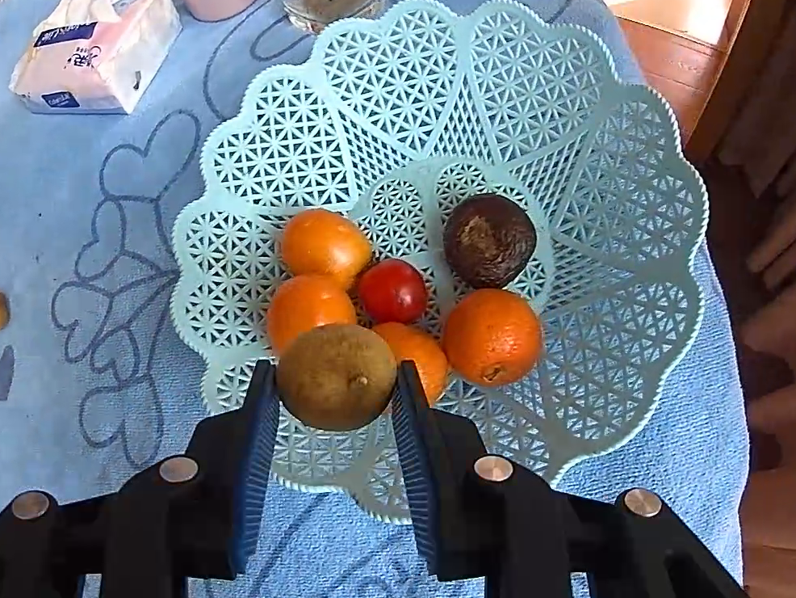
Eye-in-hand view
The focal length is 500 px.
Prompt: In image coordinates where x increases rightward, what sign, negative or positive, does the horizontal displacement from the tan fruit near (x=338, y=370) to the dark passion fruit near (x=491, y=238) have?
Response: positive

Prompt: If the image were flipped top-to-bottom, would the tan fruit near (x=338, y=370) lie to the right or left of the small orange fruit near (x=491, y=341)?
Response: left

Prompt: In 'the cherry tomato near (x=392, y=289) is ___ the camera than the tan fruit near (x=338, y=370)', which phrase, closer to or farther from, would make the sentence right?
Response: farther from

